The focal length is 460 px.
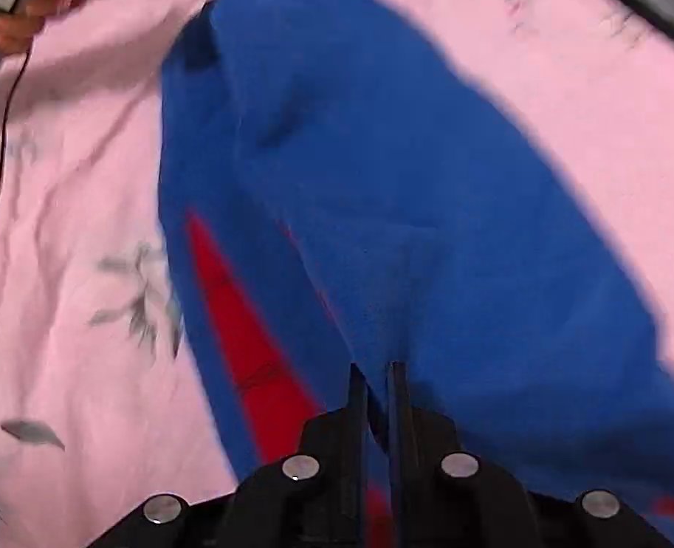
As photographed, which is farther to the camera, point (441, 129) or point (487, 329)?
point (441, 129)

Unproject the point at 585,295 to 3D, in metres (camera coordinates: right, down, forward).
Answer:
(0.095, 0.009, 0.155)

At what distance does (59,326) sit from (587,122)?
1.127ft

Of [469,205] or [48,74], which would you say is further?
[48,74]

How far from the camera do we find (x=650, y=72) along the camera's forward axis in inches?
11.06

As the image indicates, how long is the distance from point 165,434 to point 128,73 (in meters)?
0.28

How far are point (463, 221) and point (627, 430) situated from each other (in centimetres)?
10.3

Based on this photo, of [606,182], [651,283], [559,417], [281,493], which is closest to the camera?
[281,493]

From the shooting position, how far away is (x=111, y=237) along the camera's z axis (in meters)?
0.23

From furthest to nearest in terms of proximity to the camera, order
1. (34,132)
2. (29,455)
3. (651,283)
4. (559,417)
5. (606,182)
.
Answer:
1. (34,132)
2. (606,182)
3. (651,283)
4. (29,455)
5. (559,417)

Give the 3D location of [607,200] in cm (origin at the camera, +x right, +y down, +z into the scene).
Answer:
(16.0, -4.3, 23.3)

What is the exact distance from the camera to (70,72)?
0.32m

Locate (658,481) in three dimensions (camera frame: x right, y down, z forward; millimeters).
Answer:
(125, 84, 133)

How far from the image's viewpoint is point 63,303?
20.8 centimetres

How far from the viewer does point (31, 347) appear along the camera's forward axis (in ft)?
0.63

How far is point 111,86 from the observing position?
0.997 feet

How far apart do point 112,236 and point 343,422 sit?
191 millimetres

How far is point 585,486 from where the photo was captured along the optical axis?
133 millimetres

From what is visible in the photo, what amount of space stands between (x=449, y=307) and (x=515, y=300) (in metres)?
0.03

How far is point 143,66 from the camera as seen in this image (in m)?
0.32

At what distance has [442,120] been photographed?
0.20 metres

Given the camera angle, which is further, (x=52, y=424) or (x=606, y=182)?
(x=606, y=182)

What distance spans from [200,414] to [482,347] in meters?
0.12
